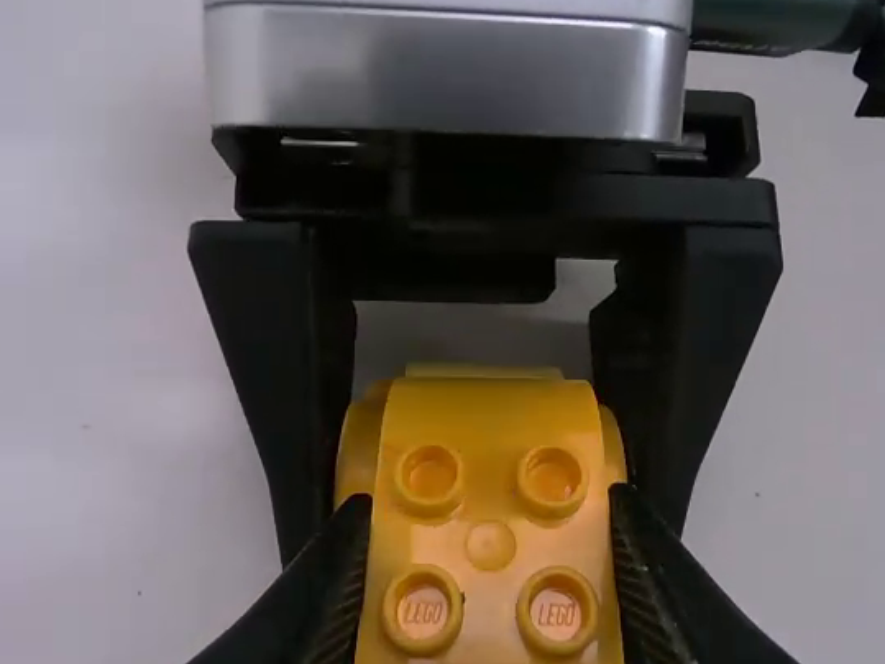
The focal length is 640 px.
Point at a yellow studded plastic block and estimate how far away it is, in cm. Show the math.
Position in the image: (490, 467)
Opposite edges: (371, 525), (608, 525)
Size in pixels = 608 − 371 = 237 px
True size ≈ 3.3 cm
Depth = focal length × true size ÷ size in pixels = 640 × 3.3 ÷ 237 = 8.9 cm
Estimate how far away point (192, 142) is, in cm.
22.3
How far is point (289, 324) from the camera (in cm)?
10.7
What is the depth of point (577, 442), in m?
0.096
